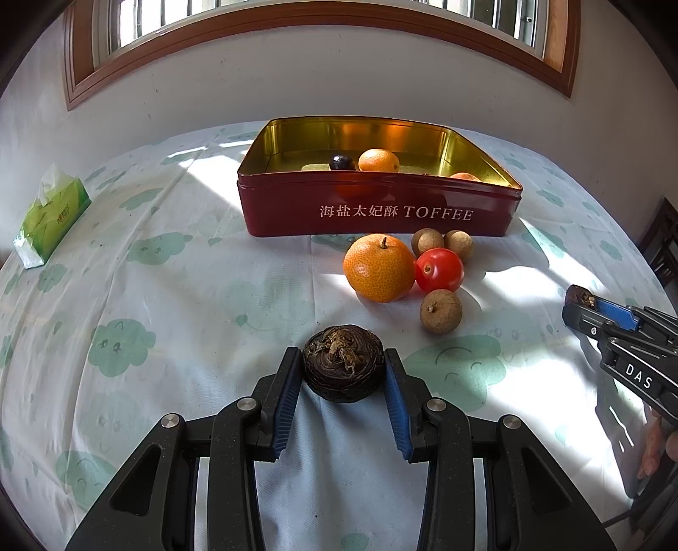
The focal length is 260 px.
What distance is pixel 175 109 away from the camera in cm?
44.5

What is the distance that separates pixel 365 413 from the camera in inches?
4.39

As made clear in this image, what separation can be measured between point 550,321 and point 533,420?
0.267 feet

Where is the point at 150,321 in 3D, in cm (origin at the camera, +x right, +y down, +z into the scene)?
(-12.4, 2.3, 13.6)

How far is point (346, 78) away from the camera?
457mm

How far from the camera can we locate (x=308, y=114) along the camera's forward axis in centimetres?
51.9

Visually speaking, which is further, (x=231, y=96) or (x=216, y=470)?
(x=231, y=96)

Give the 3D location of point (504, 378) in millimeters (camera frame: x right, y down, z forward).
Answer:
(95, 53, 121)

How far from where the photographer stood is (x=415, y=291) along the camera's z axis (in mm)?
161

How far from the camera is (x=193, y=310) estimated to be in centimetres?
14.4

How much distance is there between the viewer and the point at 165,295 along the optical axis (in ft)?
0.492

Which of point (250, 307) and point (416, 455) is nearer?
point (416, 455)

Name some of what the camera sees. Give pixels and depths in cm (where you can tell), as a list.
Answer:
- red tomato (439,269): 14.2 cm
- red toffee tin (377,214): 18.4 cm
- dark round fruit (341,162): 23.7 cm
- green tissue pack (53,221)

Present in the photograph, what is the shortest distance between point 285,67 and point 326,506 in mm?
691

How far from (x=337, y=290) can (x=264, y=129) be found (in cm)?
20.3

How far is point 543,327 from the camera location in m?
0.143

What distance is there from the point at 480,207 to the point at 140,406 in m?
0.271

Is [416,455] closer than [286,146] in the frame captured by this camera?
Yes
